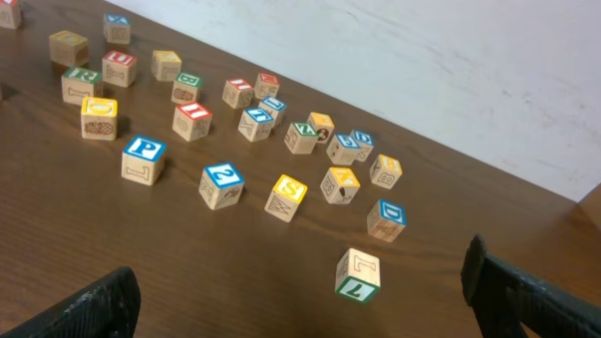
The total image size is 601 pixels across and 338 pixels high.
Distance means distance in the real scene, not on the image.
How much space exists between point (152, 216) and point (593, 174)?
770 millimetres

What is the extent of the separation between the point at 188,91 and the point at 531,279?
1.310 feet

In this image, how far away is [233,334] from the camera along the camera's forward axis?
9.04 inches

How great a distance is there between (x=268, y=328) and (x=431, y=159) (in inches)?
17.07

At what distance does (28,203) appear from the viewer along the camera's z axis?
244 mm

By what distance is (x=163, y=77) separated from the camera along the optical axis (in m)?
0.44

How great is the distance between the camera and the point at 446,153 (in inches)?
23.98

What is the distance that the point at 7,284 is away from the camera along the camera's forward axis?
20.0cm

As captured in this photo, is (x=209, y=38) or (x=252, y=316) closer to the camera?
(x=252, y=316)

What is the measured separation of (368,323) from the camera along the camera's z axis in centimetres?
27.8

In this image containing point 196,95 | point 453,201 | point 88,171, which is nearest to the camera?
point 88,171

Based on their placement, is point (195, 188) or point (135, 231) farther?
point (195, 188)

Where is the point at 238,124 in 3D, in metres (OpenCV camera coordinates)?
(-0.082, -0.060, 0.429)

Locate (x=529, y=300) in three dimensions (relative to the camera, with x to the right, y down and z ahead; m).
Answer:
(0.050, 0.029, 0.070)

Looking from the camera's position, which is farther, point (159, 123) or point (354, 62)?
point (354, 62)

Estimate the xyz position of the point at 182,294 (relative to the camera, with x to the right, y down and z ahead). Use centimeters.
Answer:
(-8.8, 9.3, 23.7)

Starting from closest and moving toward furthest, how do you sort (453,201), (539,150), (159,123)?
1. (159,123)
2. (453,201)
3. (539,150)

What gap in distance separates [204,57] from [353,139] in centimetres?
29.4

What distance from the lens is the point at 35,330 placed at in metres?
0.06

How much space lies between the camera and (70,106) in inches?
13.36

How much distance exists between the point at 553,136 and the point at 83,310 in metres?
0.73

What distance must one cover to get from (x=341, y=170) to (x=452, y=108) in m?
0.33

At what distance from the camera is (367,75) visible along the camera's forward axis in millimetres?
580
